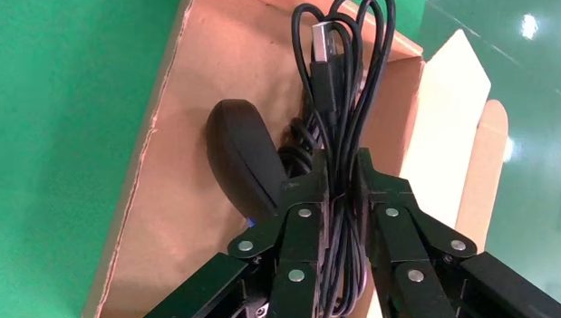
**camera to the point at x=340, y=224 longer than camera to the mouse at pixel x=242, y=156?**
no

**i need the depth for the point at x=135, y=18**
About 25.5 cm from the camera.

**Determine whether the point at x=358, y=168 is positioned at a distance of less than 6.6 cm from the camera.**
no

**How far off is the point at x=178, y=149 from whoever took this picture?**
The point at x=178, y=149 sits about 26.9 cm away.

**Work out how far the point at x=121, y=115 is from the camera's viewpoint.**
Estimated at 25.4 cm.

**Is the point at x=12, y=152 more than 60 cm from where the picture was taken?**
no

